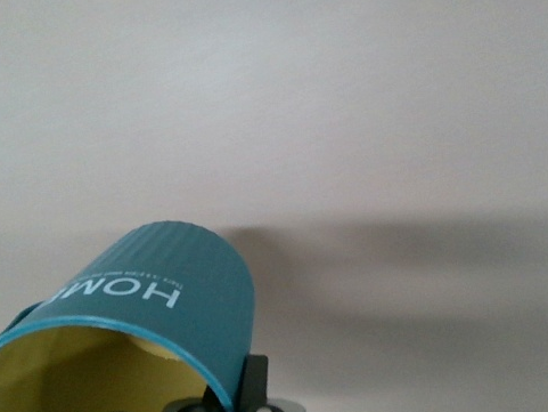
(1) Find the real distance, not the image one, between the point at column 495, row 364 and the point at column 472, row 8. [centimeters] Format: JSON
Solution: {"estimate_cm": 20.8}
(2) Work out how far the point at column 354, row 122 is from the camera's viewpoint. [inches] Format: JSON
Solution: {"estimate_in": 10.2}
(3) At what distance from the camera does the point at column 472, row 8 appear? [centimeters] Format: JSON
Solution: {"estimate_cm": 24.2}
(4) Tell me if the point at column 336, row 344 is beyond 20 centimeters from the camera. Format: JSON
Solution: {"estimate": true}
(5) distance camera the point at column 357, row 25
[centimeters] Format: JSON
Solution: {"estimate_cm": 25.2}
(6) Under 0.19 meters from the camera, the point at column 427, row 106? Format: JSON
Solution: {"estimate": false}
